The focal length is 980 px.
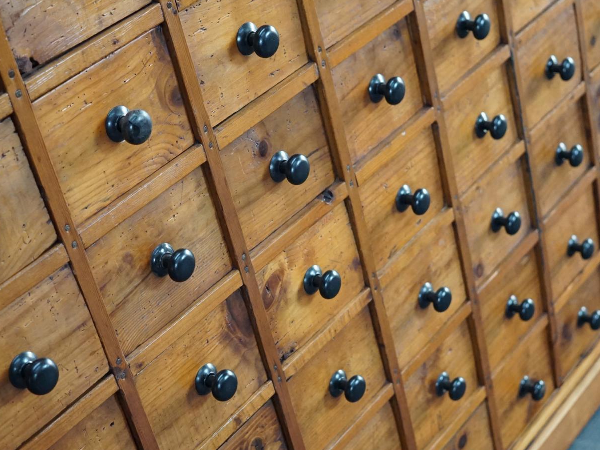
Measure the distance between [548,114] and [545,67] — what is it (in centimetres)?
10

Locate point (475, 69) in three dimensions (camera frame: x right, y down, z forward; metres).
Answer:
(0.34, -0.30, 1.93)

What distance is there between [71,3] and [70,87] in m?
0.10

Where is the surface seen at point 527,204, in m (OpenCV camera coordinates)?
(0.50, -0.04, 2.17)

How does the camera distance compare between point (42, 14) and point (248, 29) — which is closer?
point (42, 14)

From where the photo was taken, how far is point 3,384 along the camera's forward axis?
3.95 feet

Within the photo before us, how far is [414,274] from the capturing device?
73.6 inches

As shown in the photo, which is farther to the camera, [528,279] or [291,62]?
[528,279]

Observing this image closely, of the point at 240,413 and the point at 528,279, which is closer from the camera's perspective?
the point at 240,413

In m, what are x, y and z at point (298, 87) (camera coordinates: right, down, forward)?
(0.00, -0.22, 1.54)

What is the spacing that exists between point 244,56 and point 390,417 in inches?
31.2

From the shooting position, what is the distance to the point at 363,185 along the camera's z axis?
1.71m

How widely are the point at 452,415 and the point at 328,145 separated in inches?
27.8

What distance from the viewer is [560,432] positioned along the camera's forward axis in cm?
236

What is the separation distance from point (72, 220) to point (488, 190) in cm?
104

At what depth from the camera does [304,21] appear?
60.7 inches

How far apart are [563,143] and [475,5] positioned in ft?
1.58

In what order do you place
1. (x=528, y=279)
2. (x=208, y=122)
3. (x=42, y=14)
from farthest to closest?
1. (x=528, y=279)
2. (x=208, y=122)
3. (x=42, y=14)

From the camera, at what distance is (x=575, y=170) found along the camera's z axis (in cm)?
231

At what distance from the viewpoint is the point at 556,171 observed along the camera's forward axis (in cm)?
224

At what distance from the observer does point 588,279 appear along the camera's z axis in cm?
247

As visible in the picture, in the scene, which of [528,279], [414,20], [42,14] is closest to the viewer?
[42,14]

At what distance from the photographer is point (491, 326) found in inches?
83.4
